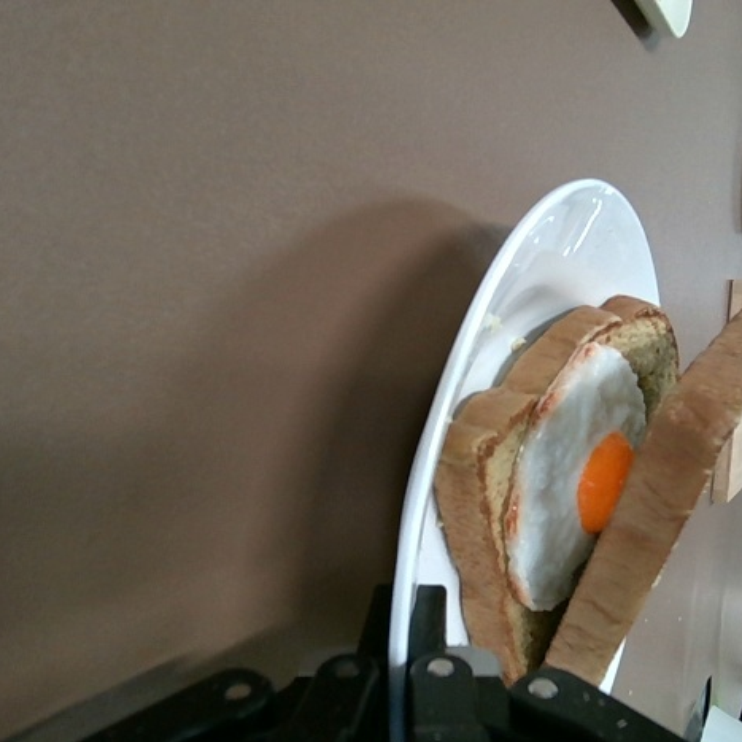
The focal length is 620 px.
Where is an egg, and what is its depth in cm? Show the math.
Location: (588, 421)
Opposite edges: (518, 598), (617, 352)
Size in pixels = sqrt((617 - 518)^2 + (598 - 352)^2) = 265 px
Actual size: about 8.3 cm
Distance = focal length * actual size / size in pixels = 620 * 8.3 / 265 = 19.4 cm
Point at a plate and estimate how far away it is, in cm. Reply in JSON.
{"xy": [577, 250], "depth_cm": 20.3}
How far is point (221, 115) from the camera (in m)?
0.116
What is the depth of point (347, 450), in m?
0.152
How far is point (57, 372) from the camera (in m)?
0.095
